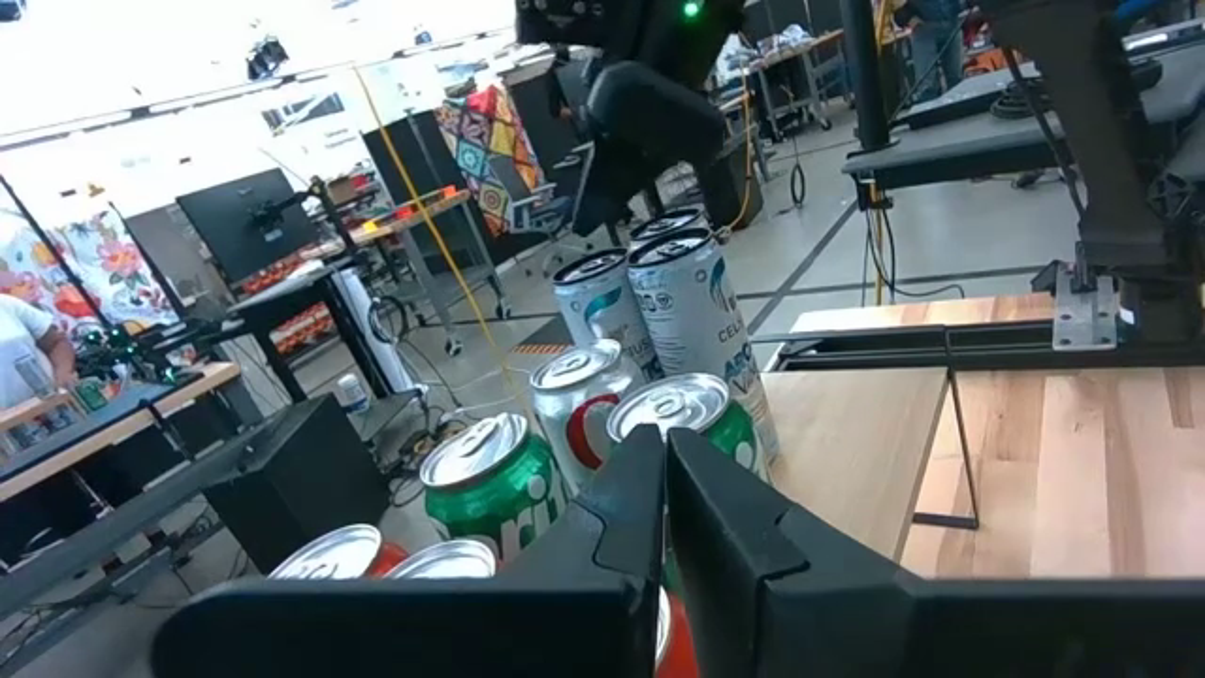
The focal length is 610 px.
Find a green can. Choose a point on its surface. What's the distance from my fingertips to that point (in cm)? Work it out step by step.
Where the fingertips would meet: pixel (664, 451), depth ≈ 11.0 cm
Green can: pixel (486, 473), depth ≈ 26.8 cm
Forward = object depth - fingertip depth = 26.8 - 11.0 = 15.8 cm
Right of the fingertips ≈ -6.3 cm
Down from the fingertips ≈ 3.8 cm
Distance = sqrt(forward^2 + right^2 + down^2) = sqrt(15.8^2 + (-6.3)^2 + 3.8^2) = 17.4 cm
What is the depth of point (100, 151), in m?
3.94
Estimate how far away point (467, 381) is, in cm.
352.2
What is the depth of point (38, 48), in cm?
370.4
